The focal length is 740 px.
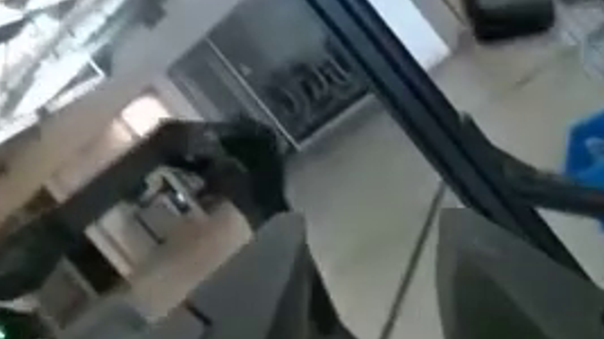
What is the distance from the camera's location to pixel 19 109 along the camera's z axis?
4.91 m

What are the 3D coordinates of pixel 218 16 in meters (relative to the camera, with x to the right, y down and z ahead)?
(-0.586, -1.069, 5.026)

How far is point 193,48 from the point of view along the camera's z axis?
16.617 feet

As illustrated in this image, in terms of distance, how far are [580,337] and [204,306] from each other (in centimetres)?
3.6

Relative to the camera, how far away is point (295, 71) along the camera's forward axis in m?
5.11

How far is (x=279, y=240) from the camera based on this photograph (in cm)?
9.3

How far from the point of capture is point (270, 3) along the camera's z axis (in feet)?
16.37

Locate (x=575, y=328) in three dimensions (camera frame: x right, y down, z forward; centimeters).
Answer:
(2.5, 1.5, 6.9)

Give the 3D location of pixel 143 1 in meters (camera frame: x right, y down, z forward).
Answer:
(-1.103, -1.174, 4.989)

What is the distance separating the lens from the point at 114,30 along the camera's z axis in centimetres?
501.2

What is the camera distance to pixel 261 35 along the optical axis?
505.5 cm

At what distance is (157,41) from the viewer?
5041mm

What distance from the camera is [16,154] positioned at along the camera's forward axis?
16.601 ft
